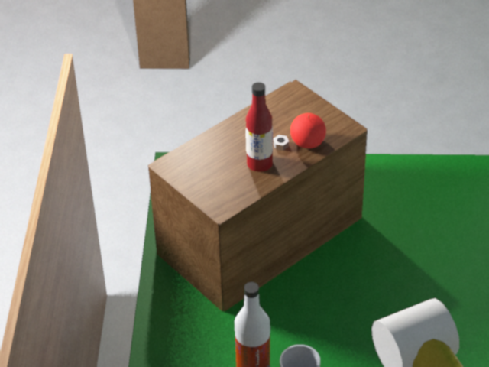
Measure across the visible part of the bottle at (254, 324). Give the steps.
Real span: about 7.4 cm
Endpoints: (234, 325), (269, 324)
Span in pixels = sqrt((269 - 234)^2 + (325 - 324)^2) = 35 px
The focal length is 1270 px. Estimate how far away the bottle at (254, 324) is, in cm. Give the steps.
Depth = focal length * real span / span in pixels = 1270 * 7.4 / 35 = 268.5 cm
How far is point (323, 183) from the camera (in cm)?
301.8
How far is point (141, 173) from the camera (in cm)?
425.0
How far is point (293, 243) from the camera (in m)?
3.073
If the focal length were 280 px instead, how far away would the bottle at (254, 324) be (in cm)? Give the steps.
Depth = focal length * real span / span in pixels = 280 * 7.4 / 35 = 59.2 cm
